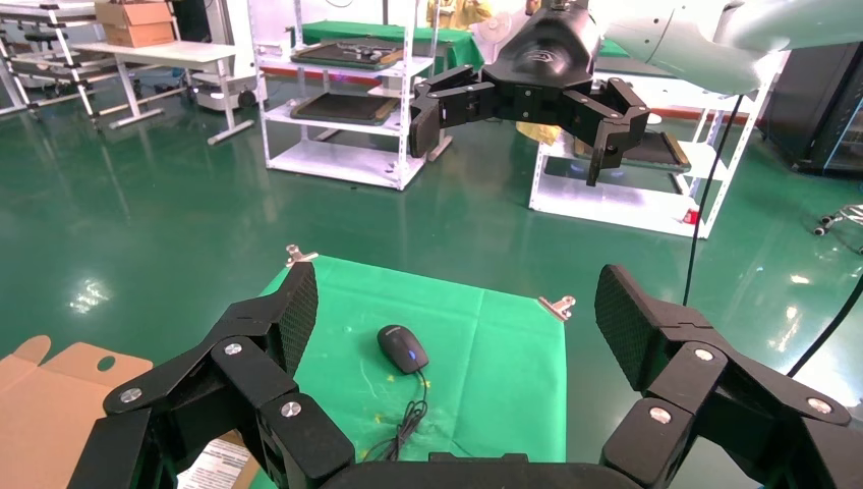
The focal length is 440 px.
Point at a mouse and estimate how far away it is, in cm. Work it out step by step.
Position in the image: (397, 340)
Endpoints: (387, 326), (416, 370)
Size in the image = sqrt((416 - 387)^2 + (370 - 326)^2) = 53 px
Physical size ≈ 9.2 cm
Depth = focal length * physical size / size in the image = 440 * 9.2 / 53 = 76.4 cm
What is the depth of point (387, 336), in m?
0.759
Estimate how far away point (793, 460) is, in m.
0.087
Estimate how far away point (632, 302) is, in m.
0.131
